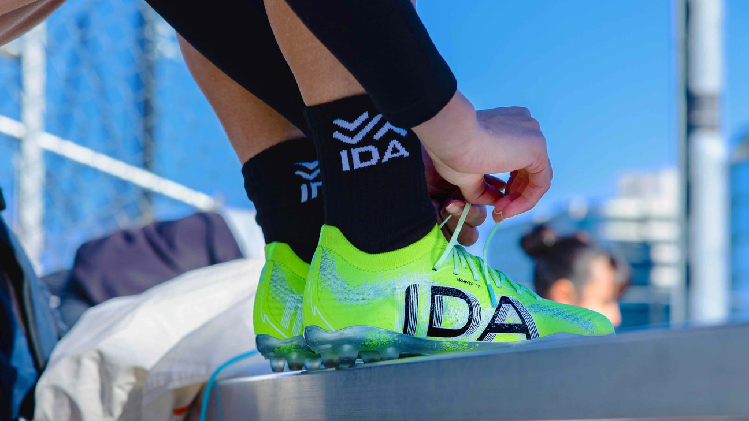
How far off is the metal pole located at (30, 144) from whoever took this picture? (in feet) -> 8.4 feet
The black sock located at (371, 176) is how far from the camera? (in feet) -> 2.6 feet
Give an estimate of the distance between pixel (61, 25) and the metal pole located at (30, 144). (in feet) -> 1.6 feet
The soccer cleat located at (424, 302): more than 3.7 feet from the lens or not? Yes or no? -> No
How far back from the lens is pixel (61, 25)? (in feet) -> 9.3 feet
Find the distance between pixel (466, 302) and the camera. (in feet) -> 2.6 feet
In this picture, how far from the camera is pixel (110, 254)? (in feet) -> 5.5 feet
